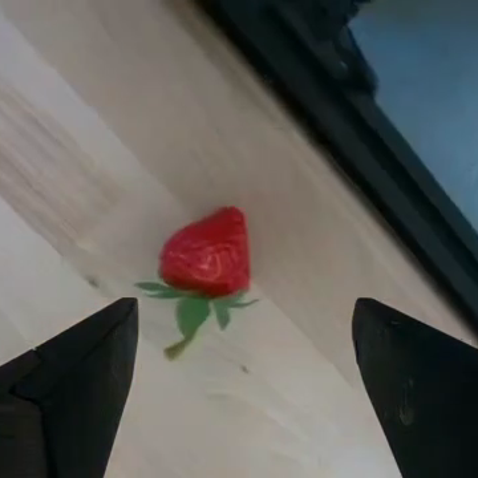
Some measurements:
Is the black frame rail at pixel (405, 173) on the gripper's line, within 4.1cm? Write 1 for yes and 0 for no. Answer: 0
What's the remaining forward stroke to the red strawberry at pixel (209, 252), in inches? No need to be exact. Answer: 1in.
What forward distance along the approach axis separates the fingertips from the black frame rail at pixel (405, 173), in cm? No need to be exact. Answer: 5cm.
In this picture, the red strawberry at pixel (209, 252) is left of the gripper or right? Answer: Left.
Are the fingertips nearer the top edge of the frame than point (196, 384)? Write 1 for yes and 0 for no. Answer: 1.
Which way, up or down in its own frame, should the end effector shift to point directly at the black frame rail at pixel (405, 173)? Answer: Up.
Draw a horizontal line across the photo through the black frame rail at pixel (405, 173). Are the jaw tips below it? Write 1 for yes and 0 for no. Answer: 1.
